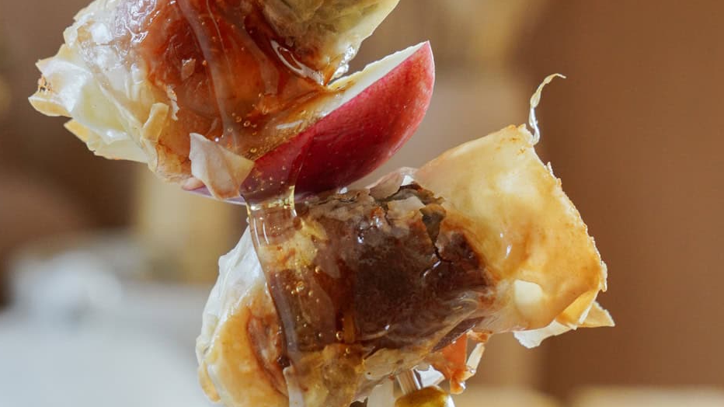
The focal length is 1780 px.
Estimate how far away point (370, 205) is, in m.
0.242
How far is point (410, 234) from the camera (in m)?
0.240
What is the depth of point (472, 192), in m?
0.245
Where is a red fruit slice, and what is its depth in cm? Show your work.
Location: (351, 127)
Edge pixels: (246, 199), (433, 64)
Span in the image = √((433 - 246)² + (199 - 64)²) = 231 px
Real span ≈ 3.1 cm
Distance = focal length × real span / span in the image = 1780 × 3.1 / 231 = 23.9 cm
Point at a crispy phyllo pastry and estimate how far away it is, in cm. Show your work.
Location: (395, 285)
Edge pixels: (200, 369), (577, 213)
Span in the image = √((577 - 200)² + (369 - 213)²) = 408 px
Real span ≈ 5.5 cm
Distance = focal length × real span / span in the image = 1780 × 5.5 / 408 = 24.0 cm
